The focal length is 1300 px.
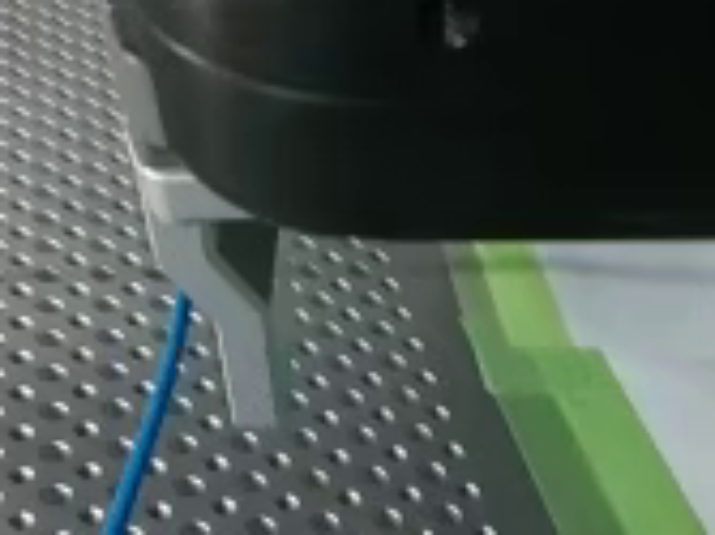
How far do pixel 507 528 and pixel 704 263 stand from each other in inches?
8.47

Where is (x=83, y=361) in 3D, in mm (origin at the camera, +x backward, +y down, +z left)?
(-455, 33, 95)

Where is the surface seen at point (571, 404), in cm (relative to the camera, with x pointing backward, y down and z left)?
(-46.5, 4.9, -7.7)

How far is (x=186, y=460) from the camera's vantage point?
1.368 feet

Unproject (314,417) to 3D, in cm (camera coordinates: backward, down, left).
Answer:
(-44.2, 5.1, 1.5)

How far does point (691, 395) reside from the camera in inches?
18.90

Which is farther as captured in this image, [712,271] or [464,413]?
[712,271]

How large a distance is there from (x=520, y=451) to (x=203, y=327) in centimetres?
12.5

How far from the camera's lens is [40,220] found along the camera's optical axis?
528mm

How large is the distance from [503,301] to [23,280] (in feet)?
0.602

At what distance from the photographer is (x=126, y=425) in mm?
428

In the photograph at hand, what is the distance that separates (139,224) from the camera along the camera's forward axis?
53.3cm

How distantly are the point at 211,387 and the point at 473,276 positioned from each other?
0.130 meters

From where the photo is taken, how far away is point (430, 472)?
1.406 ft

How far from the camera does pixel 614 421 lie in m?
0.460

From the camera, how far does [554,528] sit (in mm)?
409

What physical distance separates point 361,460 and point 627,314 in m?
0.151

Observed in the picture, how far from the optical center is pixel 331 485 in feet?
1.359

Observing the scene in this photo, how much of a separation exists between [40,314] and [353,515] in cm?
14.5
